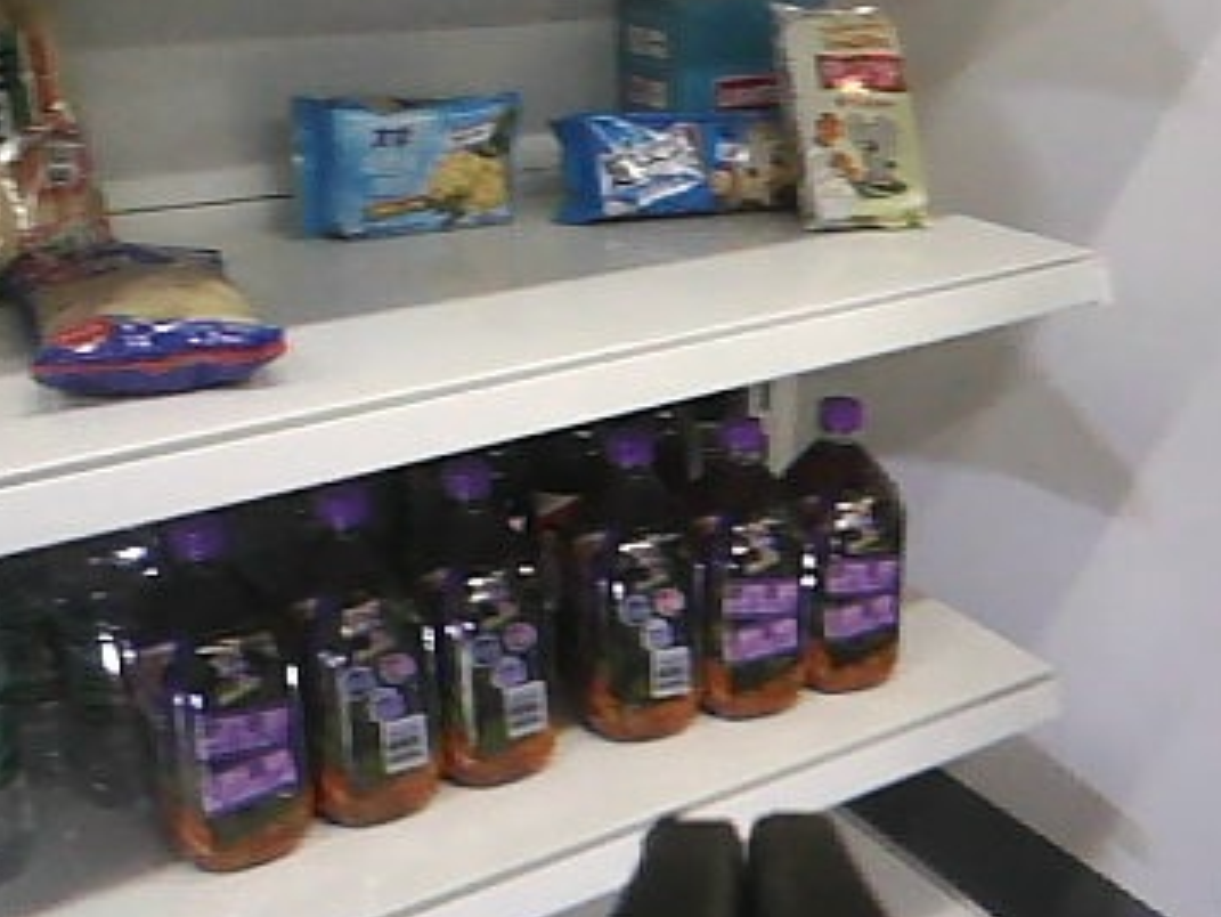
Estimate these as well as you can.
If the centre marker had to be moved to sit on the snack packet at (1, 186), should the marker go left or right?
left

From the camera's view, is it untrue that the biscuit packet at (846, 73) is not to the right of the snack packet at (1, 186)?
yes

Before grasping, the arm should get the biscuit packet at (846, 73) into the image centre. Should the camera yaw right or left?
right

